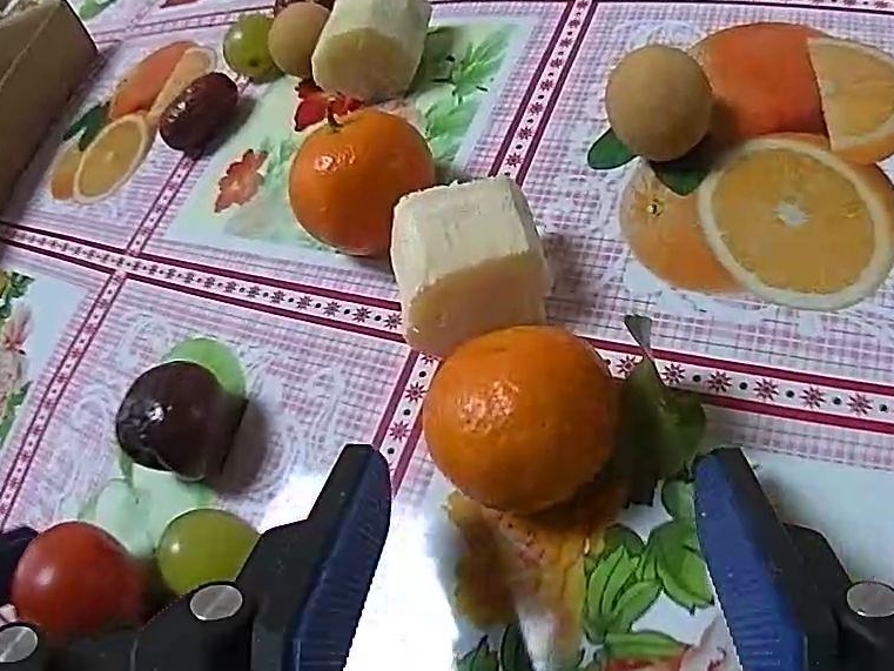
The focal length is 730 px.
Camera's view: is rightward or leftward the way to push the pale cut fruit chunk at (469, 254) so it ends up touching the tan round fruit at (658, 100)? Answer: rightward
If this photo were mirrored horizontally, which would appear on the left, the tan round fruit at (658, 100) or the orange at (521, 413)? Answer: the tan round fruit
